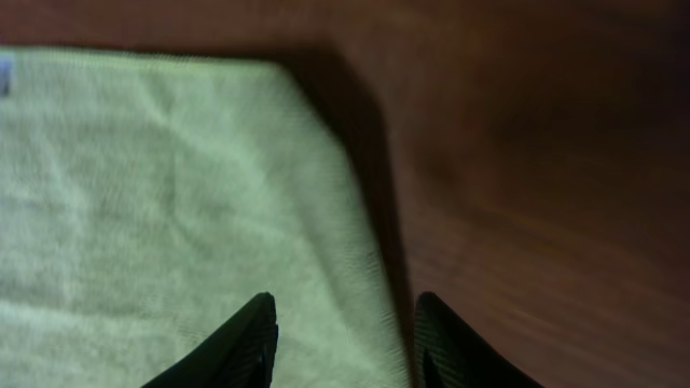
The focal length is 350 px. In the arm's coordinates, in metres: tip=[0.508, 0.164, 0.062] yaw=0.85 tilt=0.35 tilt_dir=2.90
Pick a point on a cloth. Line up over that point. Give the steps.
Cloth: at (180, 203)
Where the gripper would land: (367, 249)
Gap right in the image ~ -0.097 m
Gap up in the image ~ 0.020 m
Image right, in the arm's axes = (cos(yaw), sin(yaw)) = (cos(0.85), sin(0.85)) = (0.660, 0.751)
Image up, in the arm's axes = (-sin(yaw), cos(yaw)) = (-0.751, 0.660)
Move = gap right * image right + gap up * image up = -0.097 * (0.660, 0.751) + 0.020 * (-0.751, 0.660) = (-0.079, -0.060) m
Goal = tip + move = (0.508, 0.164) + (-0.079, -0.060) = (0.429, 0.104) m
Distance to move = sqrt((-0.079)**2 + (-0.060)**2) = 0.099 m
Lined up already (within 0.02 m)? 0.099 >= 0.02, so no
